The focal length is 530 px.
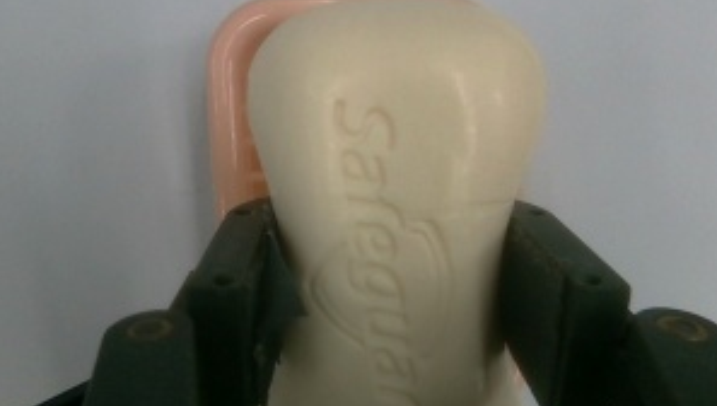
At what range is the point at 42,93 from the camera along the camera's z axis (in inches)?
5.85

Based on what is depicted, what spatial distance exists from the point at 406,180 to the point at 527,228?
24 mm

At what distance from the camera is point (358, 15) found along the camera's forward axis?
0.284 feet

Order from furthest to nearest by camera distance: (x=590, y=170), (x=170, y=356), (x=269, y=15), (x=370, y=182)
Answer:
(x=590, y=170) → (x=269, y=15) → (x=370, y=182) → (x=170, y=356)

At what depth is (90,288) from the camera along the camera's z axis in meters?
0.15

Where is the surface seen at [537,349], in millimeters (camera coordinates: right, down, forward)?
(28, 23, 82)

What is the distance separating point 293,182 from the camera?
8.6 centimetres

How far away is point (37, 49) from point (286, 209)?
0.361 feet

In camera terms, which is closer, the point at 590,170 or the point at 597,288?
the point at 597,288

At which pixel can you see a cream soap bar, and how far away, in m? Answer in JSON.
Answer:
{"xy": [394, 192], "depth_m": 0.084}

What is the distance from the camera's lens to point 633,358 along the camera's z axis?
0.229 feet

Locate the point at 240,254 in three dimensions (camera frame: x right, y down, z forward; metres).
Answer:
(-0.018, 0.008, 0.081)

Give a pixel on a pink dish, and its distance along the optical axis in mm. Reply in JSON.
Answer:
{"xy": [235, 68], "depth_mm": 130}

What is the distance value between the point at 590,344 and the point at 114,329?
0.07 meters

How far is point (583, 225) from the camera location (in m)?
0.19

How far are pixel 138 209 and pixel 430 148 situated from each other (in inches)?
4.27

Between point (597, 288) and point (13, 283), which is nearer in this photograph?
point (597, 288)

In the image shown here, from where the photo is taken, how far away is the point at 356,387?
0.09 metres

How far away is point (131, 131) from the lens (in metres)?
0.15
